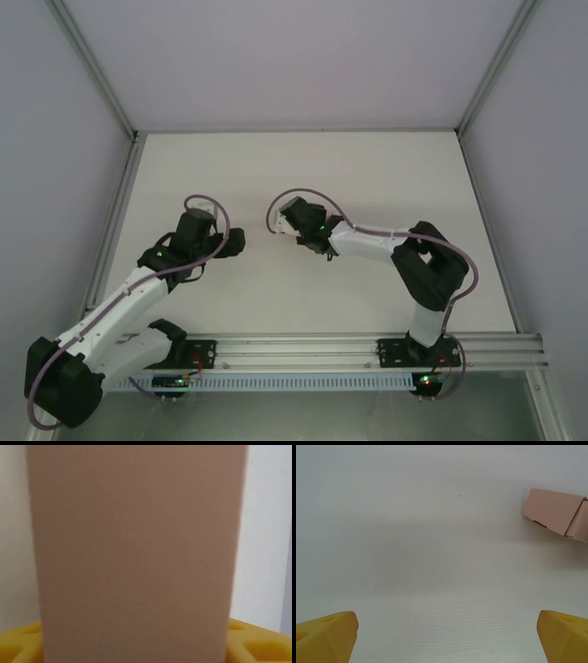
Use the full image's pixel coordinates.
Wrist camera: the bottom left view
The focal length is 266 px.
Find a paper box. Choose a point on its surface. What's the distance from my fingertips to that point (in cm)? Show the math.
Where the fingertips would meet: pixel (133, 628), depth ≈ 9.4 cm
Paper box: pixel (136, 528), depth ≈ 5.4 cm
Forward = object depth - fingertip depth = 5.4 - 9.4 = -4.0 cm
Right of the fingertips ≈ 0.0 cm
Down from the fingertips ≈ -3.5 cm
Distance = sqrt(forward^2 + right^2 + down^2) = sqrt((-4.0)^2 + 0.0^2 + (-3.5)^2) = 5.3 cm
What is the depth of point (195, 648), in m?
0.06
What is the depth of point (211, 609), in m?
0.06
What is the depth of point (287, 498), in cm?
39.1
